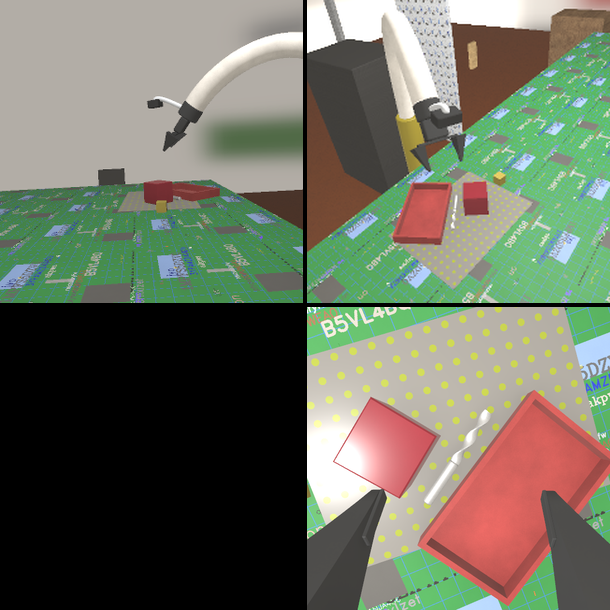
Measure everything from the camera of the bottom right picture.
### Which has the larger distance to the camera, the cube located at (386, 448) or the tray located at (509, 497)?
The tray.

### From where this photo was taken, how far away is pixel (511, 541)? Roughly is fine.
28 cm.

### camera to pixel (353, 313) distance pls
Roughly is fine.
26 cm.

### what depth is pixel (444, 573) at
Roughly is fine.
29 cm.

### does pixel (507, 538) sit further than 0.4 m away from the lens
No.

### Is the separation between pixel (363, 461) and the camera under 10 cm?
No.

